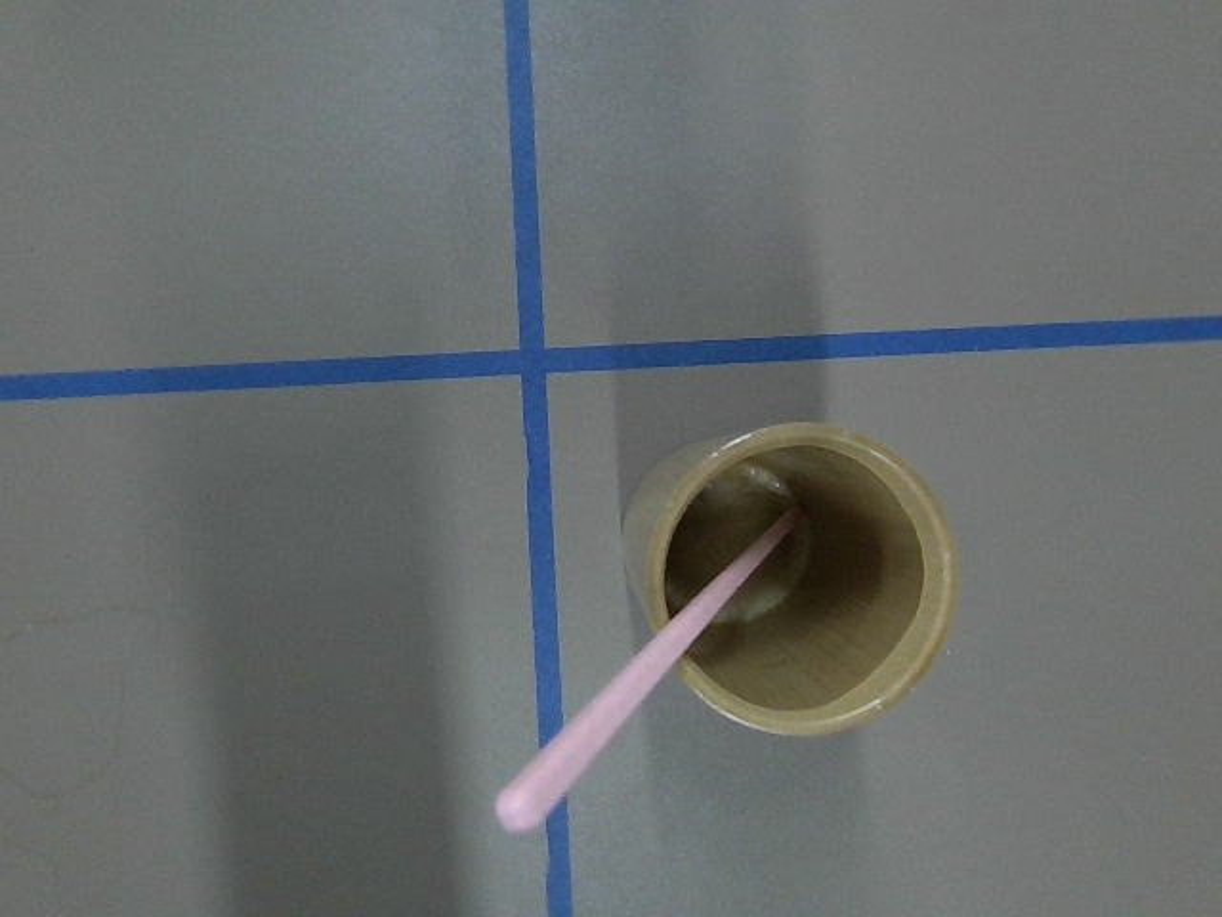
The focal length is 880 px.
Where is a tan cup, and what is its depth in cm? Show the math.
Position in the image: (921, 554)
Opposite edges: (736, 437), (863, 720)
Size in pixels = √((863 - 736)² + (720 - 437)²) = 310 px
Actual size ≈ 7.9 cm
Depth = focal length · actual size / size in pixels = 880 · 7.9 / 310 = 22.4 cm
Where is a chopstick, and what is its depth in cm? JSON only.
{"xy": [631, 698], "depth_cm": 18.7}
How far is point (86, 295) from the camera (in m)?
0.34
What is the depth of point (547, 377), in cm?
35.1
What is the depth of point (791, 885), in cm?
35.1
